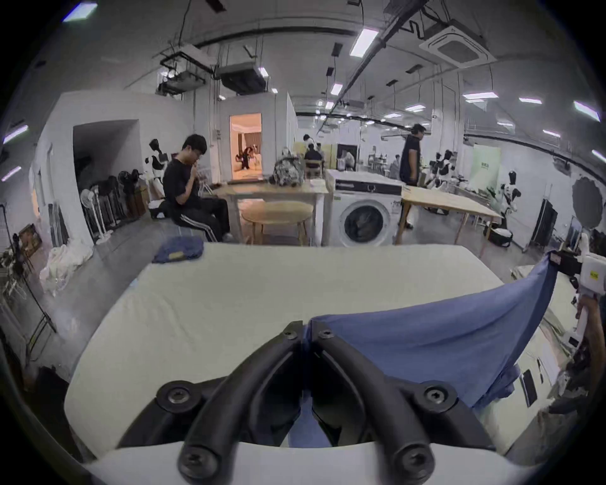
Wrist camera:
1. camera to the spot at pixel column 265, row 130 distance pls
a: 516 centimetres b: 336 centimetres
a
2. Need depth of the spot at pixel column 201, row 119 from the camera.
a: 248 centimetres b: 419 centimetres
b
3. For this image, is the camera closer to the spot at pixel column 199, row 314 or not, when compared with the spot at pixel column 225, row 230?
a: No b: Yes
b
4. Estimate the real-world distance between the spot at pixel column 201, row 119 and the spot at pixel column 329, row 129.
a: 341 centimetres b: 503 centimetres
b
